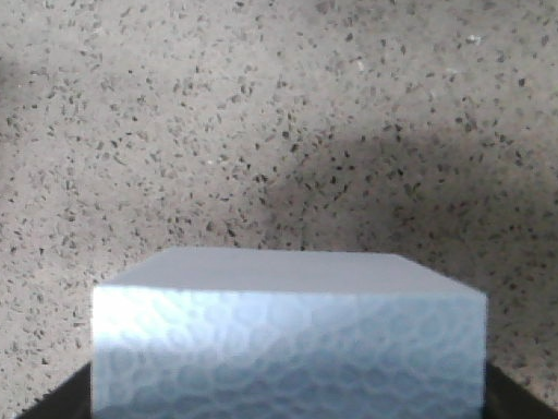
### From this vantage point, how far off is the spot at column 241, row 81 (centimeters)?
~17.8cm

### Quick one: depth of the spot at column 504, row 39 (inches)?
~6.6in

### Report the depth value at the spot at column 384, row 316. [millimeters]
~85mm

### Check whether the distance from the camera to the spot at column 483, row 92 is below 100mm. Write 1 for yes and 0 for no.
0

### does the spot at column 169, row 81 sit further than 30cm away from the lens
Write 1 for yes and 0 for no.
0

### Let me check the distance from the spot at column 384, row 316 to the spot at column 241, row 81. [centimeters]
~11.5cm

